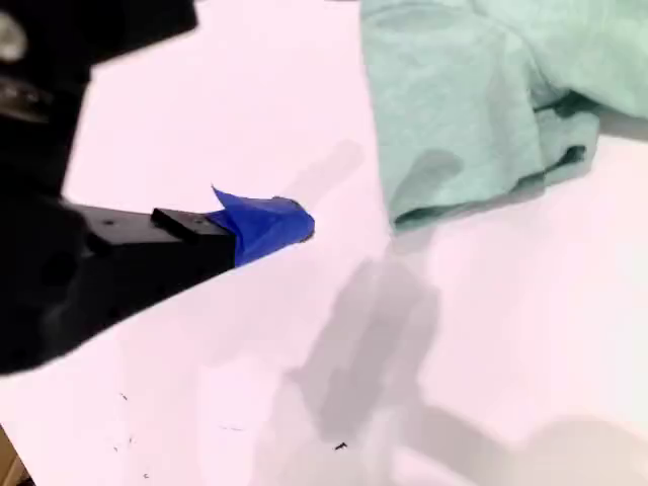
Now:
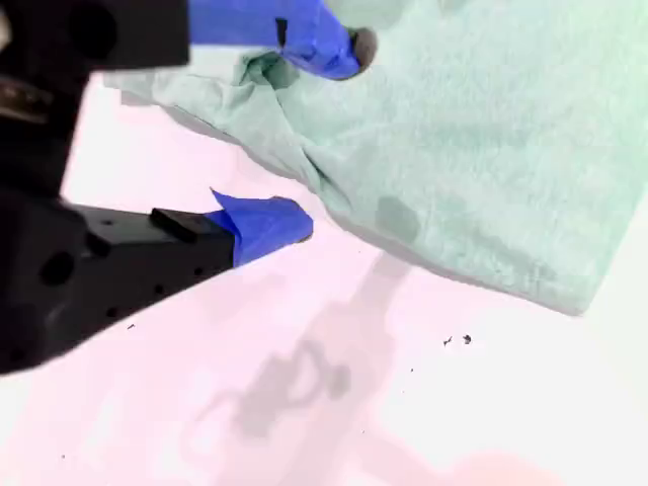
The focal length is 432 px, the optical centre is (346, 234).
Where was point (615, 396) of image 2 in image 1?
out of view
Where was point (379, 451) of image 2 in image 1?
out of view
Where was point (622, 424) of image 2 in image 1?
out of view
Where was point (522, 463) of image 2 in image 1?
out of view
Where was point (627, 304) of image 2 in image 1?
out of view
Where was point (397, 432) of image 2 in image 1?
out of view
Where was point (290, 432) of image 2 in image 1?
out of view
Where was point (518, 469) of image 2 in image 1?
out of view
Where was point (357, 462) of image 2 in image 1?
out of view
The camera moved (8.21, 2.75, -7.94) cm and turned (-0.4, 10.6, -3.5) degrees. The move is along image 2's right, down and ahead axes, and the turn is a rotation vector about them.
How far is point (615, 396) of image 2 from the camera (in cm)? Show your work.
Same point in image 1: out of view, so can't triangulate
Estimated depth ~ 12.9 cm
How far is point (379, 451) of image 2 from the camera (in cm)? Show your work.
Same point in image 1: out of view, so can't triangulate
Estimated depth ~ 15.7 cm
